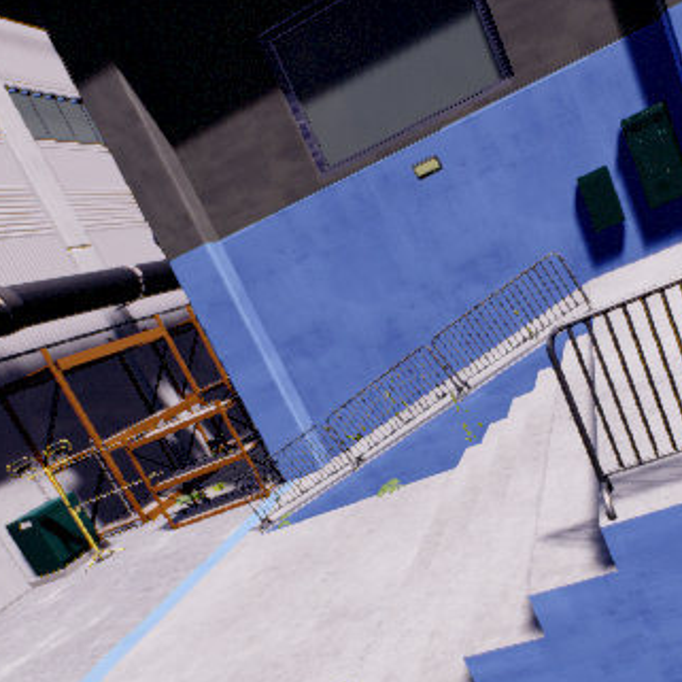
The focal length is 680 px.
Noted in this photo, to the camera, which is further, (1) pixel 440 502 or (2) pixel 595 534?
(1) pixel 440 502

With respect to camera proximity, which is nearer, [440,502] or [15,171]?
[440,502]

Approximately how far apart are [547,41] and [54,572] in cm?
1505

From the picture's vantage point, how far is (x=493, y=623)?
3746mm

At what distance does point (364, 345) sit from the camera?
14145 mm

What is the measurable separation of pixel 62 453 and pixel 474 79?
11.6 meters

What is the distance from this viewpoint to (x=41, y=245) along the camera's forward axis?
71.8 ft

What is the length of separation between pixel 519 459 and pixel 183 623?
5.55 m

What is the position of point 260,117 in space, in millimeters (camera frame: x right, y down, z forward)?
(-1330, -4051, 13907)

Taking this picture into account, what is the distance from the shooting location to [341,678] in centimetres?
589

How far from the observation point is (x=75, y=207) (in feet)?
78.3

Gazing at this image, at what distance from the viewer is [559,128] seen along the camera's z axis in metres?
12.0

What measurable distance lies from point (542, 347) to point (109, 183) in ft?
66.0

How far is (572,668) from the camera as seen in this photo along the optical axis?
11.0 feet

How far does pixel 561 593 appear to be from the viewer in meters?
3.29

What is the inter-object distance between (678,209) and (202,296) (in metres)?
9.24

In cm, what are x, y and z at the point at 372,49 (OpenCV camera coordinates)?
(72, -509, 1306)

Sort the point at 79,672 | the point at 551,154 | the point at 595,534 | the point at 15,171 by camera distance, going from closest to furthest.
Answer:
the point at 595,534, the point at 79,672, the point at 551,154, the point at 15,171

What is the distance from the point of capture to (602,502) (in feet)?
11.2

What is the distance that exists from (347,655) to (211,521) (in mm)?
8969

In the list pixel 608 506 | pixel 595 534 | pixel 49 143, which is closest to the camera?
pixel 608 506

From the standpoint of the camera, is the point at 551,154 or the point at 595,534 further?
the point at 551,154

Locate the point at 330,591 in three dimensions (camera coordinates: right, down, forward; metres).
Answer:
(-0.10, 3.01, 7.94)
